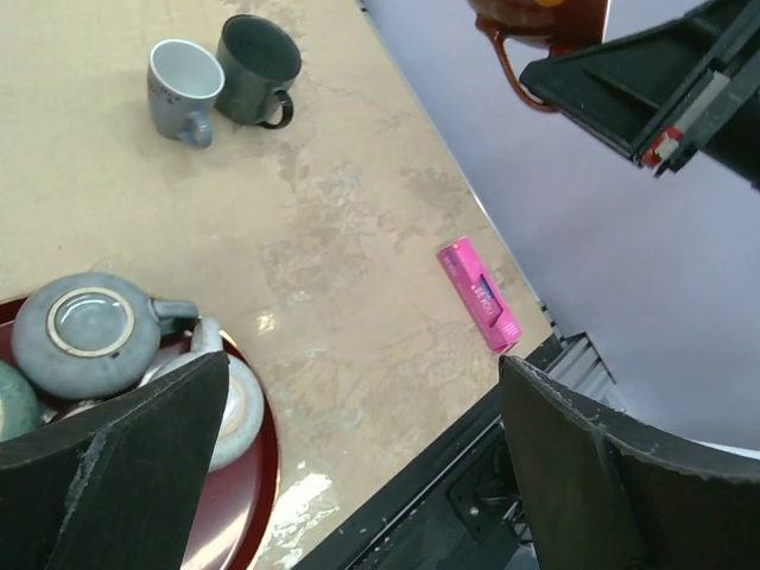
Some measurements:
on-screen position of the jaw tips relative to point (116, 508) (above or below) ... above
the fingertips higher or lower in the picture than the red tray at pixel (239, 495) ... higher
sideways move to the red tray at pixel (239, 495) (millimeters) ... 127 left
